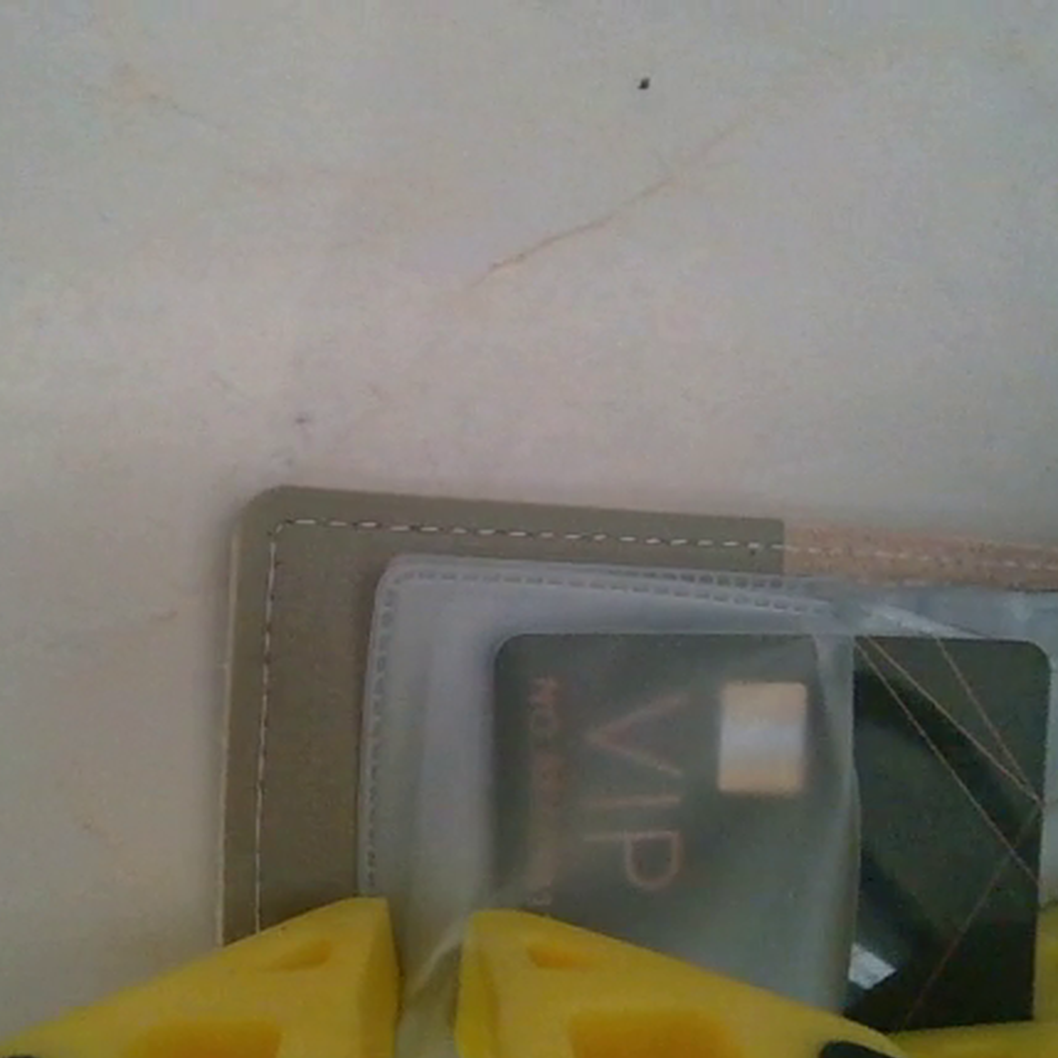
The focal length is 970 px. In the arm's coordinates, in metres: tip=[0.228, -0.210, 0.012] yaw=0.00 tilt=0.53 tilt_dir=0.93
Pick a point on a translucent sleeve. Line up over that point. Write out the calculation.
Translucent sleeve: at (427, 716)
Going straight down, the gripper lands at: (431, 951)
Offset right in the image ≈ -0.001 m
Offset up in the image ≈ 0.023 m
Image right, in the arm's axes = (cos(yaw), sin(yaw)) = (cos(0.00), sin(0.00)) = (1.000, 0.000)
Image up, in the arm's axes = (-sin(yaw), cos(yaw)) = (0.000, 1.000)
Move = offset right × image right + offset up × image up = -0.001 × (1.000, 0.000) + 0.023 × (0.000, 1.000) = (-0.001, 0.023) m
Target = tip + move = (0.228, -0.210) + (-0.001, 0.023) = (0.227, -0.187) m
Length of the move = √((-0.001)² + 0.023²) = 0.023 m
Lined up before moving (within 0.02 m)? 0.023 ≥ 0.02, so no
